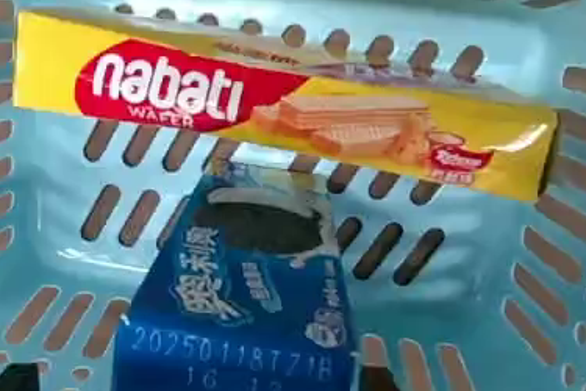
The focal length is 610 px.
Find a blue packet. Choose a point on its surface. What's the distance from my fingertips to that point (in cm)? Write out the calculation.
Where the fingertips would meet: pixel (201, 380), depth ≈ 15.6 cm
Blue packet: pixel (238, 349), depth ≈ 15.4 cm
Ahead = object depth - fingertip depth = 15.4 - 15.6 = -0.2 cm
Right of the fingertips ≈ 0.9 cm
Down from the fingertips ≈ -0.9 cm
Straight-line distance = √(ahead² + right² + down²) = √((-0.2)² + 0.9² + (-0.9)²) = 1.3 cm
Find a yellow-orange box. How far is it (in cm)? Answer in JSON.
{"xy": [280, 104], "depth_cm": 21.3}
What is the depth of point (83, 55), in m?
0.219
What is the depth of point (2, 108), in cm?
29.7
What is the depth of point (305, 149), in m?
0.216
